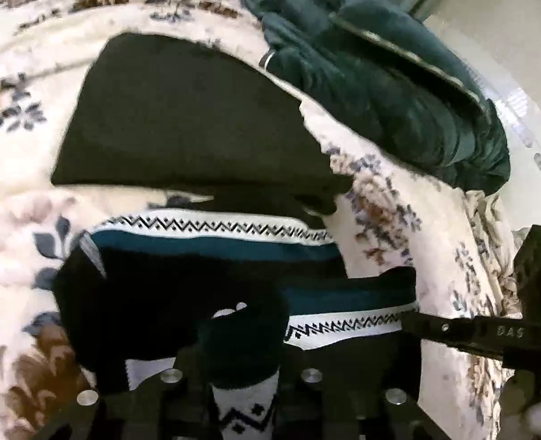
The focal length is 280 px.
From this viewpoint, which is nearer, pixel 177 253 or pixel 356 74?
pixel 177 253

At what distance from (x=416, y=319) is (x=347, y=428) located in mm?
207

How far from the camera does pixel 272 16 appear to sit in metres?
0.570

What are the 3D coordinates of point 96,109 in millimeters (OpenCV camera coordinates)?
(-164, -113, 215)

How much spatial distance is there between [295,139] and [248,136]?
0.070 metres

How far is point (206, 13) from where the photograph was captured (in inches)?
19.81

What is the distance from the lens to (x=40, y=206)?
17.0 centimetres

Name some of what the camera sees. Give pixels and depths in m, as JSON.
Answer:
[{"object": "plain black garment", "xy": [181, 122], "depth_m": 0.250}, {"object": "dark green plush throw", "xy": [384, 82], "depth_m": 0.447}]

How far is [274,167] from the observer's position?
0.868 ft

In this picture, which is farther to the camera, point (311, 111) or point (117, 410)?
point (311, 111)

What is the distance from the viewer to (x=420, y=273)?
1.189 ft

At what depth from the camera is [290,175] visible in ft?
0.888

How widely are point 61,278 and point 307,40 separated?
0.600 meters

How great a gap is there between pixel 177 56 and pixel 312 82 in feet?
0.839

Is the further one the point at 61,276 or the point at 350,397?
the point at 61,276

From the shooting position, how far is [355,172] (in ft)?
1.326

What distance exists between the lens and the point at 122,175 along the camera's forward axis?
21.1cm

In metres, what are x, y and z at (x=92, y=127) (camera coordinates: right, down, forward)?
(-0.159, -0.090, 0.206)
